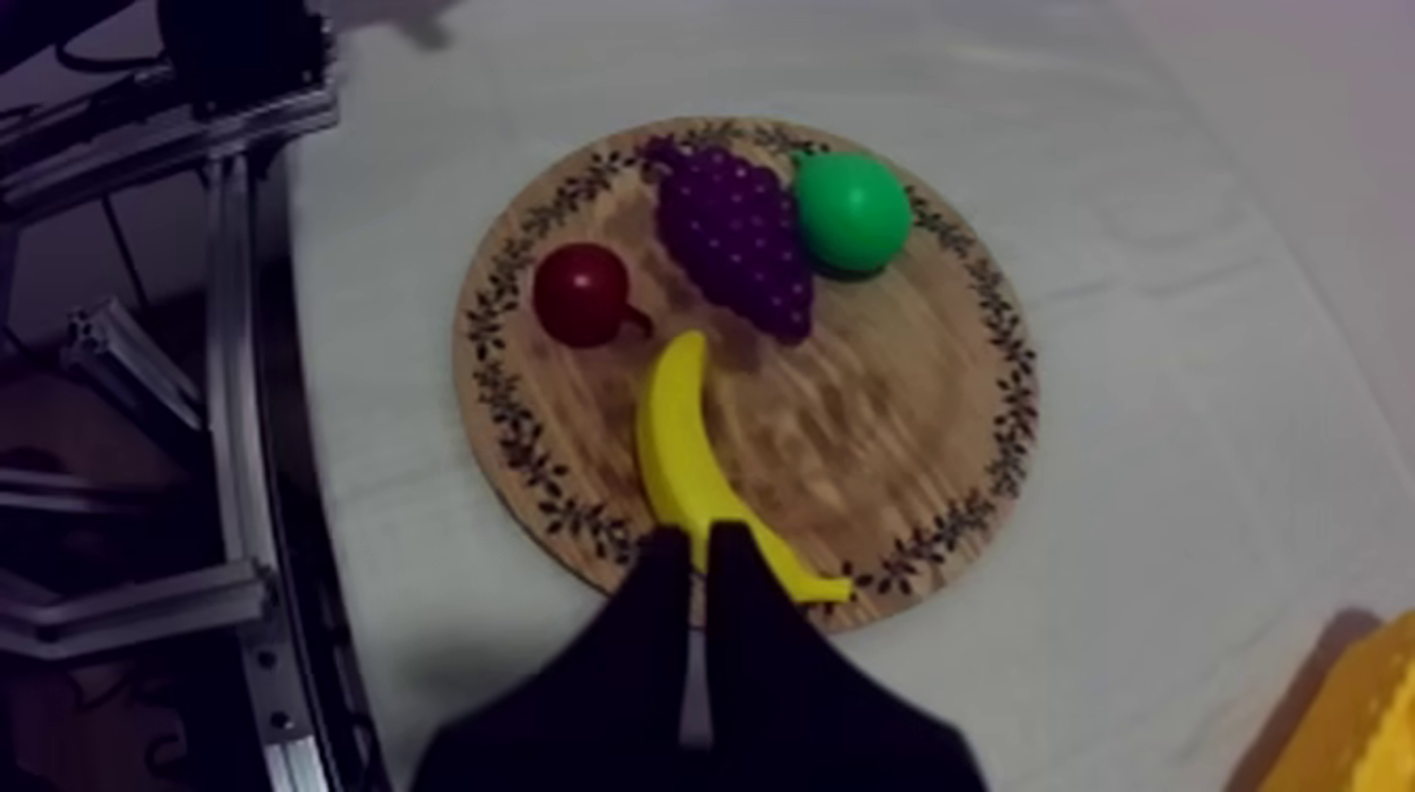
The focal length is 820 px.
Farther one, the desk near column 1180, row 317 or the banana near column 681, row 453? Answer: It's the desk.
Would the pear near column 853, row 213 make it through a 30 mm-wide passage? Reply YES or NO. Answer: NO
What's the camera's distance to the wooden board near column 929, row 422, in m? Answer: 0.408 m from the camera.
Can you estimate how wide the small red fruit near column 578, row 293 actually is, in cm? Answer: roughly 4.7 cm
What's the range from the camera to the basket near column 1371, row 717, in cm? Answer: That's 27.8 cm.
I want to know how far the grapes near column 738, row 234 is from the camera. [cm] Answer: Roughly 39.3 cm.
